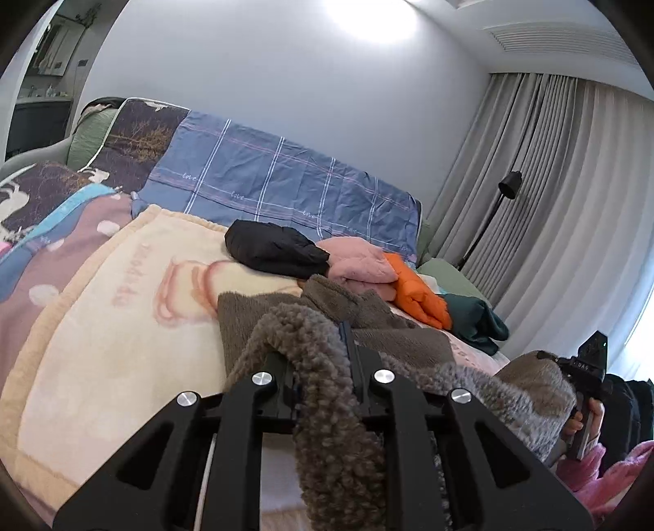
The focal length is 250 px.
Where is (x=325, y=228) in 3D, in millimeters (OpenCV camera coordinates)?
(3, -203, 1295)

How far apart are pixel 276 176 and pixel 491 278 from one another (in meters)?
1.40

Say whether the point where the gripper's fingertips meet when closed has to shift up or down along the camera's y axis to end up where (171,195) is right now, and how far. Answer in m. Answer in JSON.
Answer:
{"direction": "up", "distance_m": 0.336}

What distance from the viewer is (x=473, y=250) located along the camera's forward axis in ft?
5.02

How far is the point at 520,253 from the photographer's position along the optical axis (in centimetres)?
120.4

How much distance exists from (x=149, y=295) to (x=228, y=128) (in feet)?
3.51

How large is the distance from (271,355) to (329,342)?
0.02 meters

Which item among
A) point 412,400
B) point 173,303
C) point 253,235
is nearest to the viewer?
point 412,400

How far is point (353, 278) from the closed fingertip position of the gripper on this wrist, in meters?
0.55

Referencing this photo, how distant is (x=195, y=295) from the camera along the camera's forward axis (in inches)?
16.40

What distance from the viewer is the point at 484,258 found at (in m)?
1.42

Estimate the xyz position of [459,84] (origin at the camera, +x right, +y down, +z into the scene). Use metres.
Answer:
(1.069, -1.464, 1.408)

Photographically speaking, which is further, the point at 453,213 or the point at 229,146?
the point at 453,213

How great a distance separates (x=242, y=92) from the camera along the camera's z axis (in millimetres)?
1104

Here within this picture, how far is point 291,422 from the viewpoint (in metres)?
0.07

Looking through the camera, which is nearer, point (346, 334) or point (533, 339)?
point (346, 334)

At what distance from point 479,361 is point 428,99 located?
171.8cm

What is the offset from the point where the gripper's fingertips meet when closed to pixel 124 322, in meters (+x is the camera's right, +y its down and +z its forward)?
(-0.307, 0.048, 0.162)

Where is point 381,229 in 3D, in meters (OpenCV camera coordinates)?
(0.336, -0.226, 1.466)

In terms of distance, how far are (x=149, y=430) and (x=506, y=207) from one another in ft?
5.98

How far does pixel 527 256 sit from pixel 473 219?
50.7 cm

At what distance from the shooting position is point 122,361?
23.8 centimetres

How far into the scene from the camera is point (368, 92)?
1303mm

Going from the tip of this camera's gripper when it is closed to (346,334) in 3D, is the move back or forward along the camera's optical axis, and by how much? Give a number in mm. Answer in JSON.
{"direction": "back", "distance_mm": 29}

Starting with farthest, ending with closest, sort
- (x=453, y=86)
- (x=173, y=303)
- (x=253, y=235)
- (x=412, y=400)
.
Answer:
(x=453, y=86)
(x=253, y=235)
(x=173, y=303)
(x=412, y=400)

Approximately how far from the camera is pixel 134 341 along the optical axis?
27.6 cm

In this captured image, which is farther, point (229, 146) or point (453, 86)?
point (453, 86)
